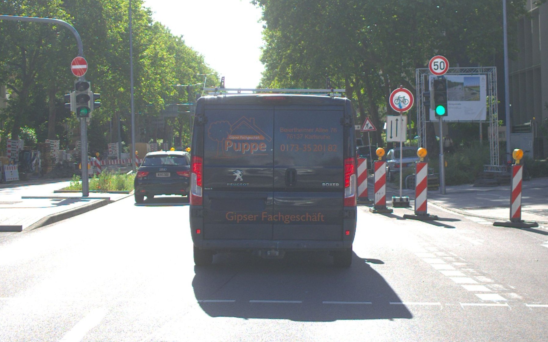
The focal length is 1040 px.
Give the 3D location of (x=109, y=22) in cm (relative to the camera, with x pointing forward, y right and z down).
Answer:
(7631, -1201, -1084)

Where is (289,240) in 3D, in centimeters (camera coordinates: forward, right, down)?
(1212, 18, 81)

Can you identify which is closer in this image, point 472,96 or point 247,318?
point 247,318

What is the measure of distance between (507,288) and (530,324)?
7.85 ft

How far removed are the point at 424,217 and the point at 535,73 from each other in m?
48.1

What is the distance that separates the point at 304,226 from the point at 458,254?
384 centimetres

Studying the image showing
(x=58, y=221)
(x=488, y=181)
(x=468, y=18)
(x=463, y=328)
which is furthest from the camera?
(x=468, y=18)

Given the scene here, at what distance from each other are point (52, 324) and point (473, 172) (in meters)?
29.1

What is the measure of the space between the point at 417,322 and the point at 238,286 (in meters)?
2.93

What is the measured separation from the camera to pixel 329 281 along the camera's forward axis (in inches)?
477

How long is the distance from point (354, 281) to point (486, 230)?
7.41 meters

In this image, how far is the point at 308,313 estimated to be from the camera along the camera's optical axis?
9803mm

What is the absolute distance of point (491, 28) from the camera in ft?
155

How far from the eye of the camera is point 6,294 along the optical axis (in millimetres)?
11008

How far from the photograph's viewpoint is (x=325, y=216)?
12086 mm

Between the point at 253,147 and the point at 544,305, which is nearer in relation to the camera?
the point at 544,305

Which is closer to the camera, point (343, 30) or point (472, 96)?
point (472, 96)

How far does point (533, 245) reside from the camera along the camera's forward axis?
16.7 metres

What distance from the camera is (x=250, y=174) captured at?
472 inches

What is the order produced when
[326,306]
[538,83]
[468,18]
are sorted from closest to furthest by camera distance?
[326,306]
[468,18]
[538,83]

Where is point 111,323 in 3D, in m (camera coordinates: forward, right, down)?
(9.09, -1.41, 1.32)

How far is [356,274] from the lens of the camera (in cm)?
1285

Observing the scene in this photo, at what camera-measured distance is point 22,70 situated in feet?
256
